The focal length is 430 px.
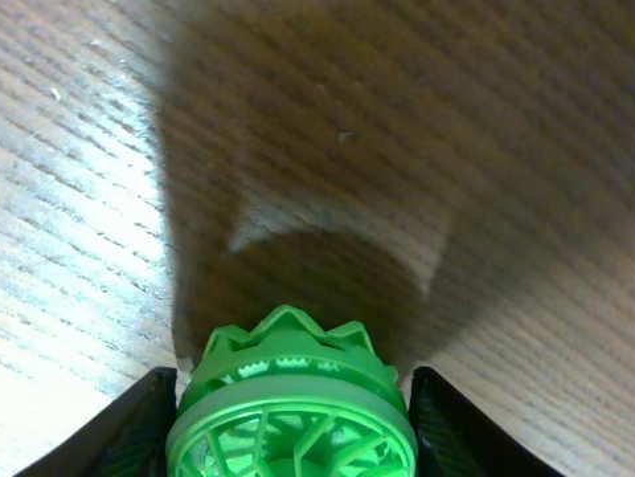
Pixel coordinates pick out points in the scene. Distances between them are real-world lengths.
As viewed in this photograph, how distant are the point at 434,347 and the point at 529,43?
0.066m

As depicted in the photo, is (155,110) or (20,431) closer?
(155,110)

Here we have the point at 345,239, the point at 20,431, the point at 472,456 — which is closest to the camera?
the point at 472,456

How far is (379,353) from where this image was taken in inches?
4.07

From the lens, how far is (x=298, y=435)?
7.6 centimetres

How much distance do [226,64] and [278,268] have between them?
0.041 m

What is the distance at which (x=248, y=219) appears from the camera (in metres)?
0.083

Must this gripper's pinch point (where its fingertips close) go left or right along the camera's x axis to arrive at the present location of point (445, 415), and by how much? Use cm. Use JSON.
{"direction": "right", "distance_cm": 3.0}

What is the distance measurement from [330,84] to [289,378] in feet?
0.164

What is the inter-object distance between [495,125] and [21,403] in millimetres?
127

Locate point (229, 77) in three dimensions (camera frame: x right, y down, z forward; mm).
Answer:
(-15, -27, 70)

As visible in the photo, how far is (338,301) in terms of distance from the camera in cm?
9.5

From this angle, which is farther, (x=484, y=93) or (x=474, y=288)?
(x=474, y=288)

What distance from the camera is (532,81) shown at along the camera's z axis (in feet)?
0.244

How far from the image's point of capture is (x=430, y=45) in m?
0.070

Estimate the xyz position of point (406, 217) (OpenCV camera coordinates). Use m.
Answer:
(0.017, -0.004, 0.086)

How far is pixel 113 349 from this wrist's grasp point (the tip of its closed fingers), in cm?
4.1

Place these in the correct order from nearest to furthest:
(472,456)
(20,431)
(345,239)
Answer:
1. (472,456)
2. (345,239)
3. (20,431)

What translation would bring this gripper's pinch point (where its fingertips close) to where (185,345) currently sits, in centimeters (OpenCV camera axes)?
(-2.2, -0.9, 0.3)

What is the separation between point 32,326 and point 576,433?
143 mm

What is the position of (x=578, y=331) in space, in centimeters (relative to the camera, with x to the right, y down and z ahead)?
(6.0, 2.2, 10.3)

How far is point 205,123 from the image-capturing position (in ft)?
0.242

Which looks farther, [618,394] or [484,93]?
[618,394]

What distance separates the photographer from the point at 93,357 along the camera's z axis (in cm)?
9.8

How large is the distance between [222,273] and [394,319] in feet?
0.131

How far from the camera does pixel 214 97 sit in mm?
72

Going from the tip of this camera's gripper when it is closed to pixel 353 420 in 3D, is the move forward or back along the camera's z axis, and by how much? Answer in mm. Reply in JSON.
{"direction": "back", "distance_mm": 21}
